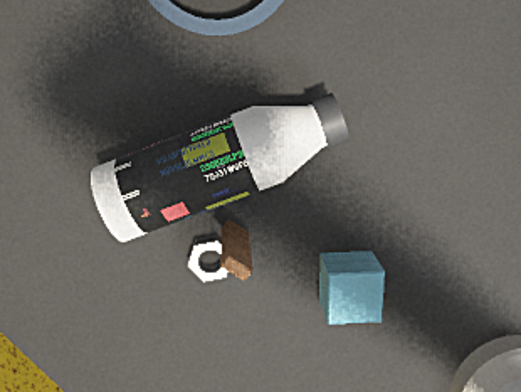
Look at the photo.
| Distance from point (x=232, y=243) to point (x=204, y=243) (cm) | 4 |
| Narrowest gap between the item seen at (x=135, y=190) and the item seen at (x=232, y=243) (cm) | 2 |
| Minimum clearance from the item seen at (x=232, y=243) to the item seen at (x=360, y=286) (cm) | 5 |
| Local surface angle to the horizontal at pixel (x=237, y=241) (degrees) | 90 |
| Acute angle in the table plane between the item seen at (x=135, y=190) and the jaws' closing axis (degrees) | 21 |
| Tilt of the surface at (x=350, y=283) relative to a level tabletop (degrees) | 1 |
